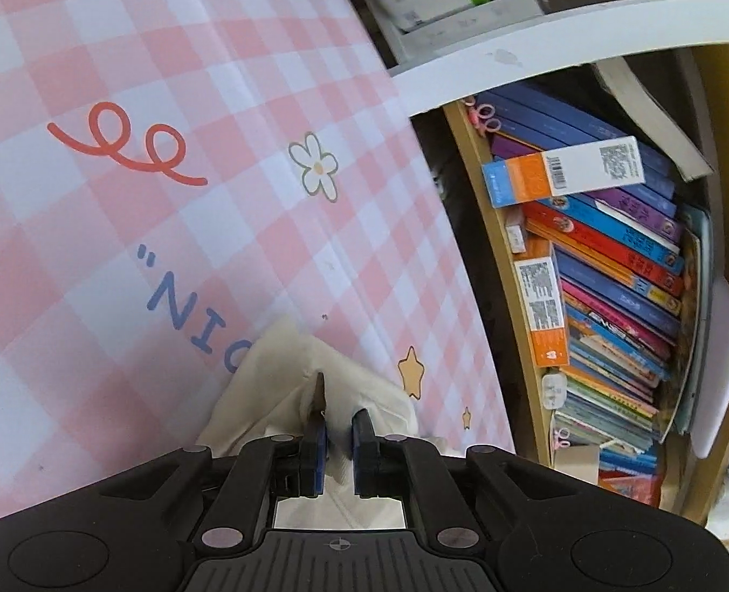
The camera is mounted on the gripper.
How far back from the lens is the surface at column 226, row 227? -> About 5.4 inches.
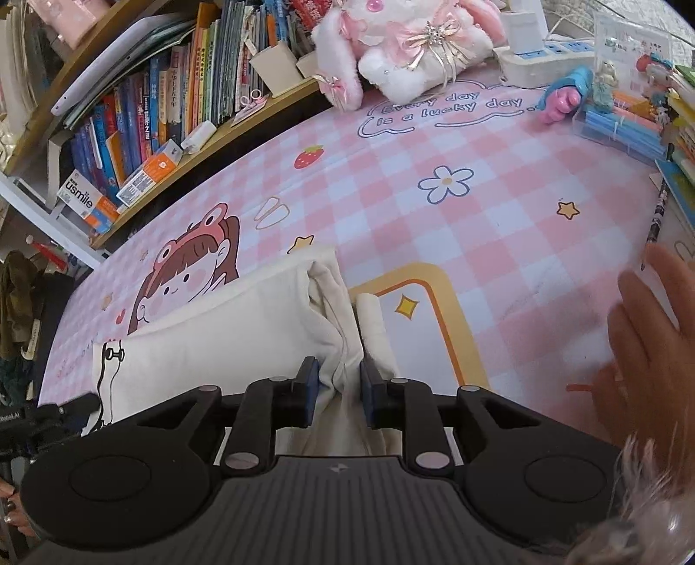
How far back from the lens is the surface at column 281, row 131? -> About 17.5 inches.
